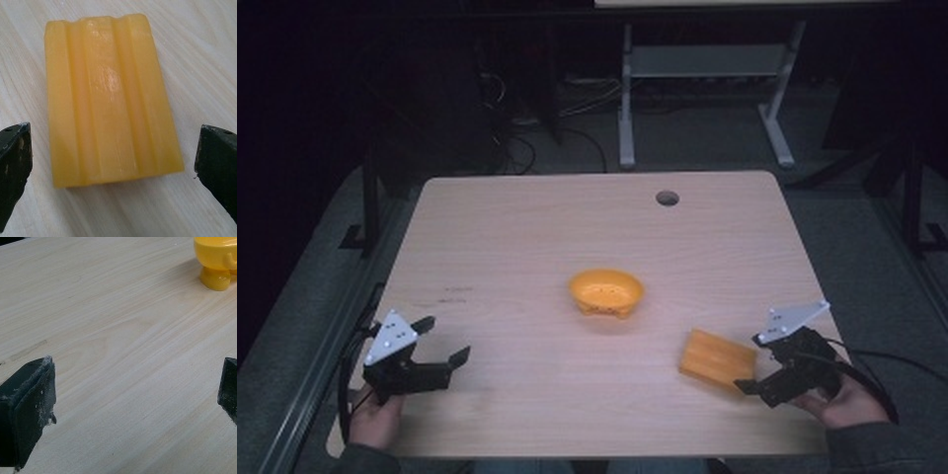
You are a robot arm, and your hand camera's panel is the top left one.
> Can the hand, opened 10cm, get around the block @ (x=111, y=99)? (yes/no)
Yes
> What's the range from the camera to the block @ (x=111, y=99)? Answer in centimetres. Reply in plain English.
Measured from the camera, the block @ (x=111, y=99) is 12.7cm away.
